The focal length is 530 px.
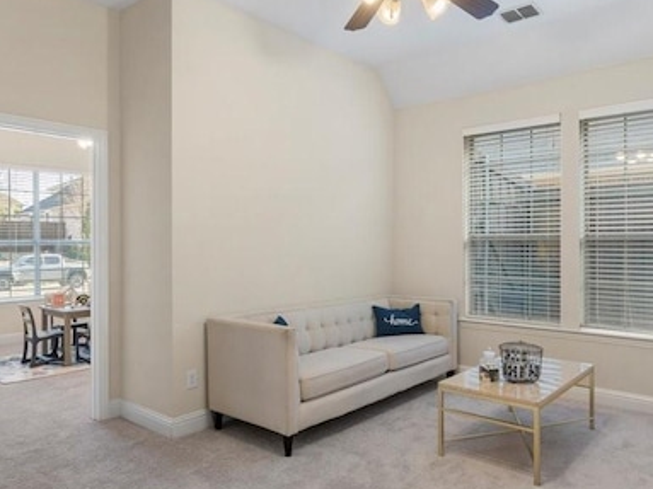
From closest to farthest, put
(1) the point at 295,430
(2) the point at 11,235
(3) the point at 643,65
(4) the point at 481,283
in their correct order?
(1) the point at 295,430, (3) the point at 643,65, (4) the point at 481,283, (2) the point at 11,235

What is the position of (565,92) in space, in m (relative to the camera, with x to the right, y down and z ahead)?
(2.08, -1.32, 4.54)

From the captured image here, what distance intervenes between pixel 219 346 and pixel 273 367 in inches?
22.9

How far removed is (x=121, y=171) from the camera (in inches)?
166

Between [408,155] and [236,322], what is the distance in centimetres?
287

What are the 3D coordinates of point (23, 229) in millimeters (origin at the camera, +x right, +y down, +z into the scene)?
(-4386, -218, 7985)

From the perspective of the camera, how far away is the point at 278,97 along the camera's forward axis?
4.48 metres

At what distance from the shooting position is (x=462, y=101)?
520 cm

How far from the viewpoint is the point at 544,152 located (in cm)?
476

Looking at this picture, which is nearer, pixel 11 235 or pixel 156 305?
pixel 156 305

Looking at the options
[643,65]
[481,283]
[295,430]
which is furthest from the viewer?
[481,283]

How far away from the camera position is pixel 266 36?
4352 millimetres

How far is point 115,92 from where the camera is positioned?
166 inches

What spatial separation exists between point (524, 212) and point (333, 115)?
201 centimetres

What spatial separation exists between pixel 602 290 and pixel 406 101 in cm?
269

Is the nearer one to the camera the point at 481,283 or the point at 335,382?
the point at 335,382

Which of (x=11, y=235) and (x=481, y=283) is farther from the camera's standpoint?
(x=11, y=235)

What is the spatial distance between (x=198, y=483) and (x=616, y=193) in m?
3.85

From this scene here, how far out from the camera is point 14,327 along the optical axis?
24.7 feet

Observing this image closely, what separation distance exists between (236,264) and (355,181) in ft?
5.53

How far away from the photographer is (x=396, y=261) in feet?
18.8

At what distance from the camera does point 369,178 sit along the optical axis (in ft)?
17.9

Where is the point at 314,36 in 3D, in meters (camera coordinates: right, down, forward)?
(-0.09, -1.79, 4.63)
